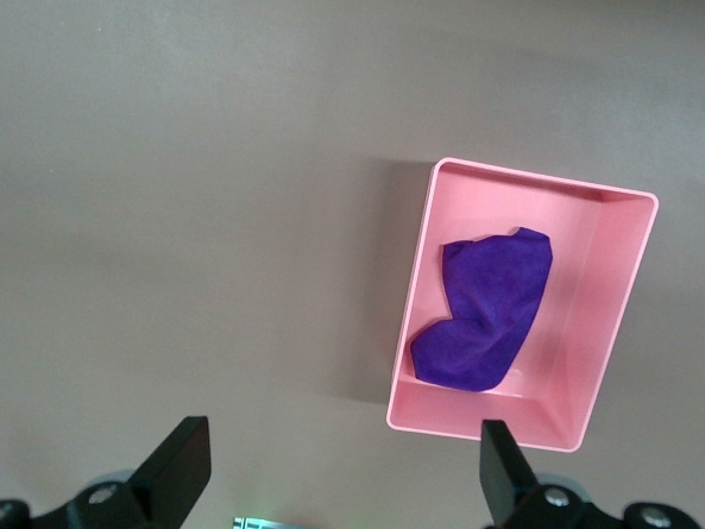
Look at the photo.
Q: how far left or right do the fingers have to go to be in line with the cloth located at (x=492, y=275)
Use a full sentence.
A: Lining my fingers up with the cloth takes a sideways move of 15.3cm right.
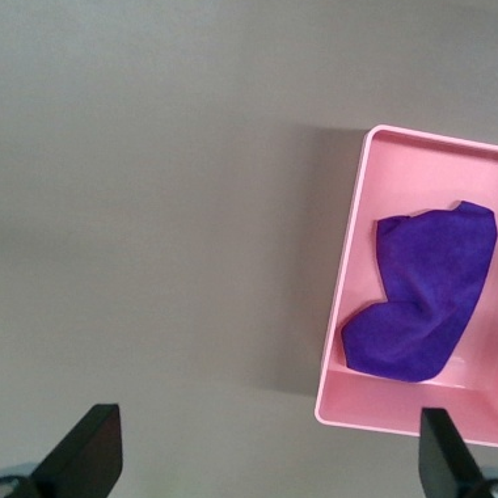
Q: how far left or right do the fingers have to go to be in line with the cloth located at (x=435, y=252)
Use a full sentence.
A: Lining my fingers up with the cloth takes a sideways move of 15.6cm right.
